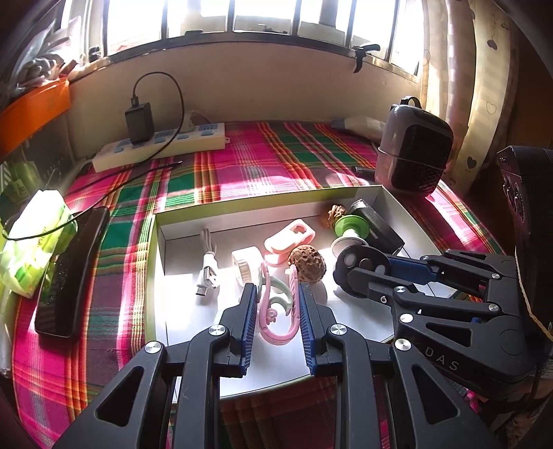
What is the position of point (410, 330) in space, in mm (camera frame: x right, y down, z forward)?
(63, 45, 78)

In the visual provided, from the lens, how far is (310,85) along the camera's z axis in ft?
1.315

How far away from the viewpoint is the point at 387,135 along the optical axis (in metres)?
0.228

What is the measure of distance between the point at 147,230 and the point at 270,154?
22.0 cm

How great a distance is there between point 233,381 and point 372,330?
109 millimetres

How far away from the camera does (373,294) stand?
128 millimetres

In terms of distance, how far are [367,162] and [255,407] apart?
38.5cm

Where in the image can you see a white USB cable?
[207,273]

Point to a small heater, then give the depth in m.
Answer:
(415, 159), 0.226 m

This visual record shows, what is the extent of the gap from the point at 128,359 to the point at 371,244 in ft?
0.762

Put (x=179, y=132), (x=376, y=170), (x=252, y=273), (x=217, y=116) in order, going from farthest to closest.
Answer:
(x=217, y=116) > (x=179, y=132) > (x=376, y=170) > (x=252, y=273)

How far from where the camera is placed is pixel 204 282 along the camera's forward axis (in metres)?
0.148

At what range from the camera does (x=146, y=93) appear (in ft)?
1.012

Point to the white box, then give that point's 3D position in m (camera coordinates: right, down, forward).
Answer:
(242, 206), at (-0.030, -0.025, 0.185)

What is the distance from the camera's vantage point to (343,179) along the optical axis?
28.4cm

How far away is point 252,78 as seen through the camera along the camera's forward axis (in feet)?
1.193

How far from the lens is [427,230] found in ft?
0.766

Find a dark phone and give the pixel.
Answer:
(69,269)

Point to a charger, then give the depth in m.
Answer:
(162, 149), 0.287 m

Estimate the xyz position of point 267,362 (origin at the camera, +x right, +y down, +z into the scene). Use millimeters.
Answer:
(-6, 85, 124)

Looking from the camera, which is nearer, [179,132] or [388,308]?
[388,308]

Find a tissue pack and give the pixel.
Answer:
(31, 242)
